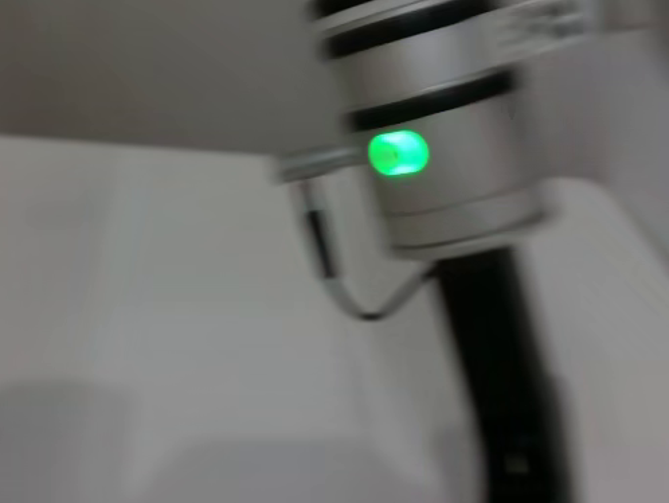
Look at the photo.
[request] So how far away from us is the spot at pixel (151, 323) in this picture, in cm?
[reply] 53 centimetres
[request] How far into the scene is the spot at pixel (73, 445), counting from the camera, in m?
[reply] 0.45 metres
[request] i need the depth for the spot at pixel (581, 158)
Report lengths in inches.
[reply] 30 inches
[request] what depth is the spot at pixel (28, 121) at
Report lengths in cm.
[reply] 82 centimetres
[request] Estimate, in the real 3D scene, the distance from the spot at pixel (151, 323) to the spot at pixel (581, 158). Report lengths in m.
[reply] 0.45 metres
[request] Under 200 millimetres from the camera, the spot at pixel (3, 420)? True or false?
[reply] False
